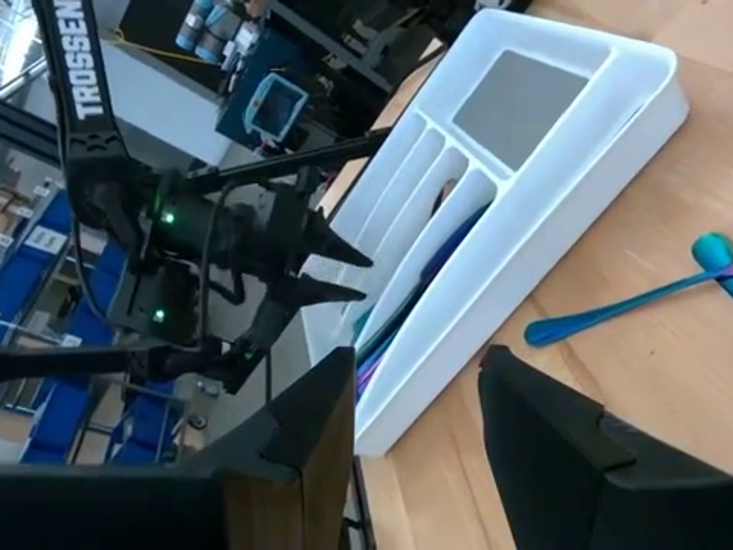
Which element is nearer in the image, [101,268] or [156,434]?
[156,434]

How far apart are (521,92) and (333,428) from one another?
1.583 ft

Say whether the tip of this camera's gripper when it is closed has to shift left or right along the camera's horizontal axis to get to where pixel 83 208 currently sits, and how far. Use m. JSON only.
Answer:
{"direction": "left", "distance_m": 0.238}

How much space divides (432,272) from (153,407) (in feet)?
11.614

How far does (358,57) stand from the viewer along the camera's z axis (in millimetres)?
2635

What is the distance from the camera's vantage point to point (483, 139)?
503 mm

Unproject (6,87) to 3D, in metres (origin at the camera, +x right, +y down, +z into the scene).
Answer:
(-3.155, -1.641, 4.326)

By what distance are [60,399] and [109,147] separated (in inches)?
130.88

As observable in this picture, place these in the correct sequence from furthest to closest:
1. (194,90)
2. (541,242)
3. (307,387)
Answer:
(194,90)
(541,242)
(307,387)

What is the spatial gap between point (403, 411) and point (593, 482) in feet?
1.196

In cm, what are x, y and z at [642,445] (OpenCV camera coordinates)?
(3.6, 2.2, 6.3)

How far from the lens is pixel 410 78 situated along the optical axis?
0.723 meters

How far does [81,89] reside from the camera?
0.395m

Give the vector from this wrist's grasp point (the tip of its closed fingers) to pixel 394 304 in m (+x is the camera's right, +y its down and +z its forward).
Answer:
(0.017, 0.010, 0.383)

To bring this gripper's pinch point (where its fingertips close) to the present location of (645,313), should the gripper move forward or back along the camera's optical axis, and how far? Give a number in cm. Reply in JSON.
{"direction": "forward", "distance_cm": 18.5}

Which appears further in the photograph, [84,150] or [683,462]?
[84,150]

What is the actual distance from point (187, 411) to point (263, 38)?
257.8 cm

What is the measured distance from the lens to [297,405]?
7.3 cm

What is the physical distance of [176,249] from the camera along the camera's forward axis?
0.426 meters

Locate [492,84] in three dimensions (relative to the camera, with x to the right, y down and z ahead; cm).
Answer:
(13.5, -20.4, 52.9)

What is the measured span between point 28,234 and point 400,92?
12.255 ft

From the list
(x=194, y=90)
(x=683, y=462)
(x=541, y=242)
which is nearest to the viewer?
(x=683, y=462)

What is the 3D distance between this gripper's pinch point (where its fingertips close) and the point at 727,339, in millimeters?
226

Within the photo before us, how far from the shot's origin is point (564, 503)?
67 mm

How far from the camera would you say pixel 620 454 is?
0.200ft

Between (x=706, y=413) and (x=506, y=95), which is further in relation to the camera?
(x=506, y=95)

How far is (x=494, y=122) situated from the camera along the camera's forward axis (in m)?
0.498
